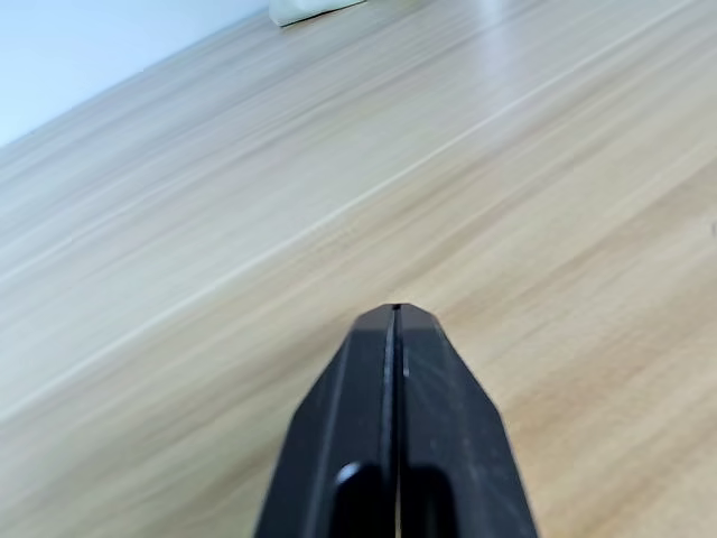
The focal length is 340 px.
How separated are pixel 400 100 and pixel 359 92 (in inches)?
1.57

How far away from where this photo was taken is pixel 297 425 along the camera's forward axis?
0.062 m

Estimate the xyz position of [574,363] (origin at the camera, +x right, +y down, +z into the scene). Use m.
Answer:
(0.066, 0.024, 0.107)

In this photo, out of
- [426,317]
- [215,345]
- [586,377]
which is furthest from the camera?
[215,345]

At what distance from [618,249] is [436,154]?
97mm

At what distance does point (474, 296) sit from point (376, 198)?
74 millimetres

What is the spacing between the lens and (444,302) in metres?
0.129

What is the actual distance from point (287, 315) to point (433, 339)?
0.082 metres

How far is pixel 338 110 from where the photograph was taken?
241mm

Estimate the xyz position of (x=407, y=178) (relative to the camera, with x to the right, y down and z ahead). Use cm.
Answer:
(2.2, -5.5, 17.5)

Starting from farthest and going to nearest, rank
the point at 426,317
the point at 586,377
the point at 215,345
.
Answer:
the point at 215,345 → the point at 586,377 → the point at 426,317

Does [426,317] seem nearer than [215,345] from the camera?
Yes

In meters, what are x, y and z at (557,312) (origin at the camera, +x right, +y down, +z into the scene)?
(0.067, 0.009, 0.118)

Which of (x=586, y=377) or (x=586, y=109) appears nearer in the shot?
(x=586, y=377)

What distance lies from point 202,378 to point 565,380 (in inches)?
4.98

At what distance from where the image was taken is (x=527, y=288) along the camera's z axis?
0.125m

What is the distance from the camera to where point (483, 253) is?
0.138 m

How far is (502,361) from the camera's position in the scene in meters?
0.112

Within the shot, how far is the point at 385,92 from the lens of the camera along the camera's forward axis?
9.41 inches

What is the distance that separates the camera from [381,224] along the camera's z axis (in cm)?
16.0

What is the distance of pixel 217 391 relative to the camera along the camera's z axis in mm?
125

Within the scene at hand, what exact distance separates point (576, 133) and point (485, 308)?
0.364 ft

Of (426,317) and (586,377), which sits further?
(586,377)
